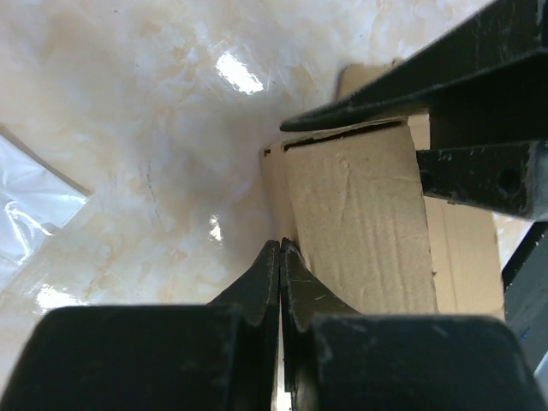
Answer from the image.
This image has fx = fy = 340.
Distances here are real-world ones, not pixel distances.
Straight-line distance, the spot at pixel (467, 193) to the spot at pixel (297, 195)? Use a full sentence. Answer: The actual distance between the spot at pixel (467, 193) and the spot at pixel (297, 195) is close to 0.058 m.
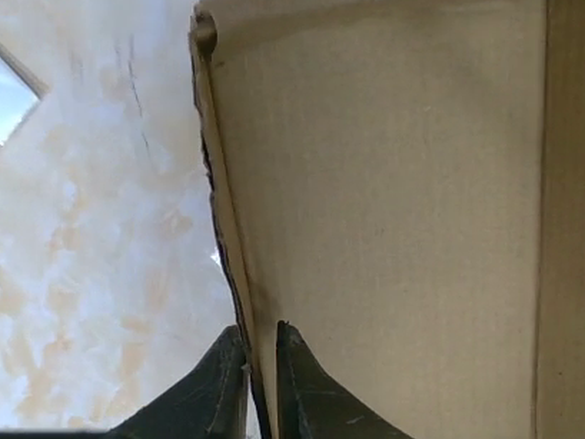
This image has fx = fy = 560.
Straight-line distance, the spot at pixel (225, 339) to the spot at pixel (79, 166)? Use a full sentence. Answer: The actual distance between the spot at pixel (225, 339) and the spot at pixel (79, 166) is close to 0.094 m.
